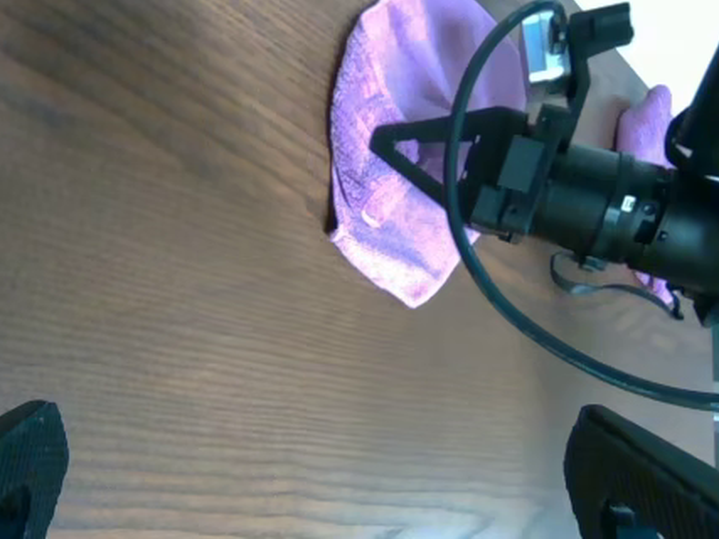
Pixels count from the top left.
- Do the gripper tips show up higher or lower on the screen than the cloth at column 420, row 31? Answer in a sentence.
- The gripper tips are lower in the photo.
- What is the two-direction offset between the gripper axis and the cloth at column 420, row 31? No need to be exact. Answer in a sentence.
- Translate 0.08 m to the right and 0.03 m up.
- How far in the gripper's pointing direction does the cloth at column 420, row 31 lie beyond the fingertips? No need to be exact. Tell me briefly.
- Approx. 0.36 m.
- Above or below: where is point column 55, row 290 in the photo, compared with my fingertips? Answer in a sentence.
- In the photo, point column 55, row 290 is above the fingertips.
